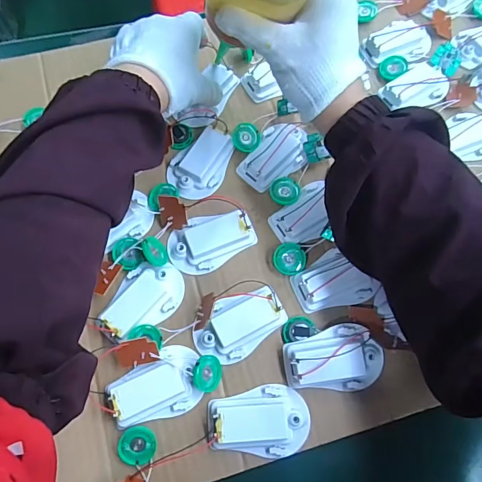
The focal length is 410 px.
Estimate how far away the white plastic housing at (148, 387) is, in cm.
32.7
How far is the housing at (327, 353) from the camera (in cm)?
33.2
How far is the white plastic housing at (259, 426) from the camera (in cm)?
32.1
